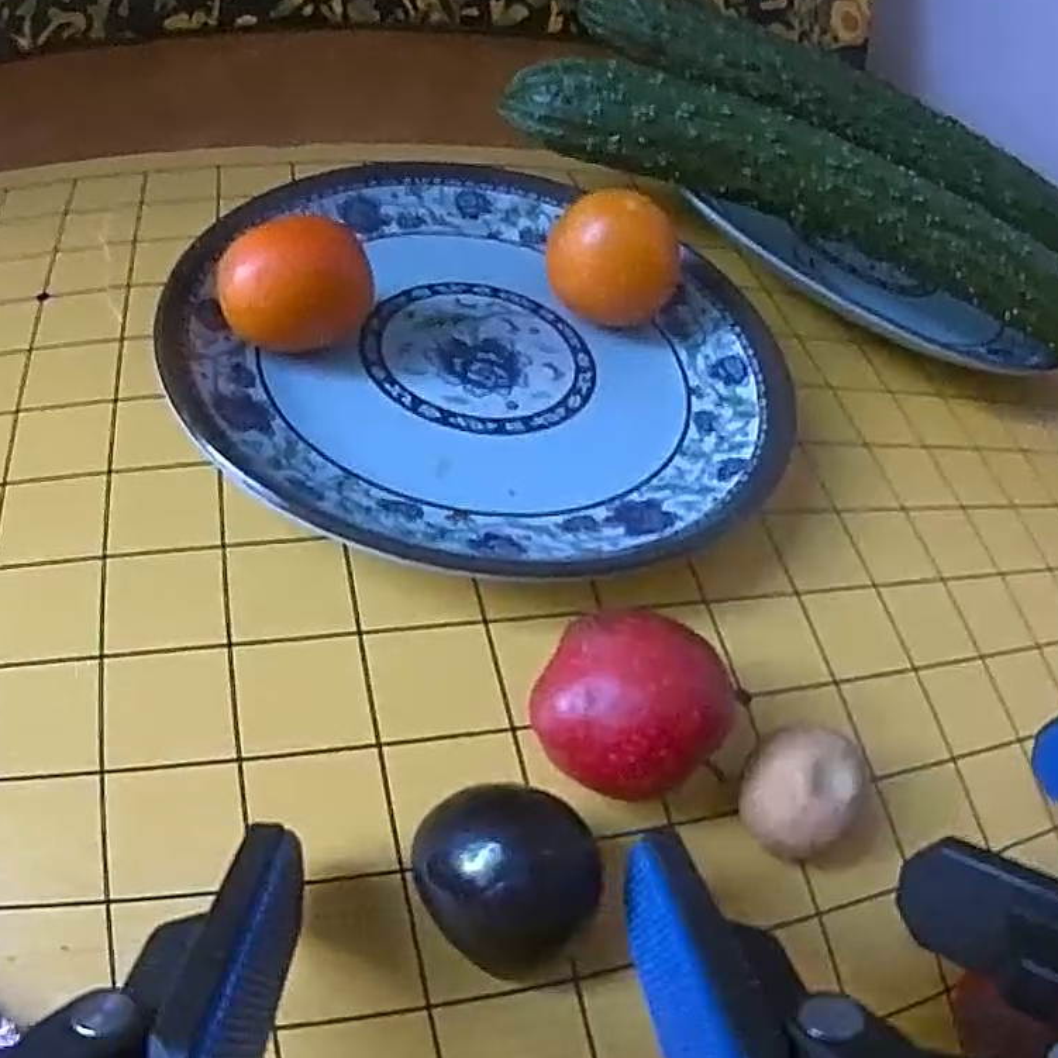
1. In this frame rotated by 180 degrees, is the pale potato at (803, 793) to the left or right of the dark plum at (507, 878)?
Left.
2. From the camera's view, would pushing the pale potato at (803, 793) on its right side make it slide toward the dark plum at (507, 878)?
Yes.
